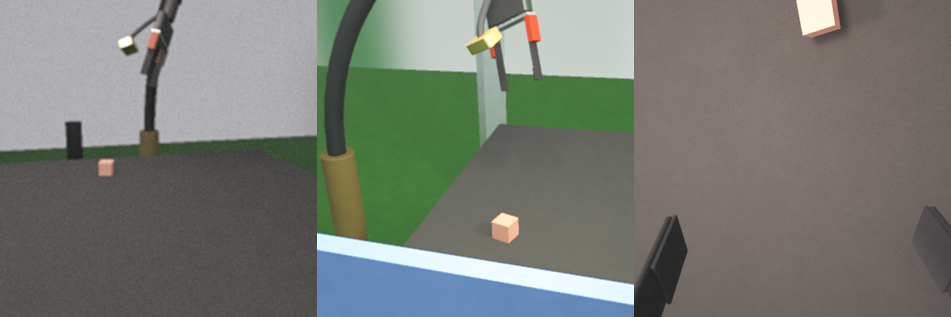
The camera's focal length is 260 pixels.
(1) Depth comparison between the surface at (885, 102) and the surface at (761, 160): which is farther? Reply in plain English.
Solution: Probably the surface at (761, 160).
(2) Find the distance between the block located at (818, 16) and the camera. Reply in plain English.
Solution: Roughly 28.6 centimetres.
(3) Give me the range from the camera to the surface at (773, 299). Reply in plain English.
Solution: The depth is 52.0 centimetres.
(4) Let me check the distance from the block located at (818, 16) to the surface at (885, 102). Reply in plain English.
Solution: Around 13.0 centimetres.
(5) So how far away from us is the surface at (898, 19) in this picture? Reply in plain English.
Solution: It's 29.5 centimetres away.
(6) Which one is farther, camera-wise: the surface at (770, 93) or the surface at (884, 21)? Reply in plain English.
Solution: The surface at (770, 93) is deeper.
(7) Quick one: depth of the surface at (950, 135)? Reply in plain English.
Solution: 31.8 centimetres or so.
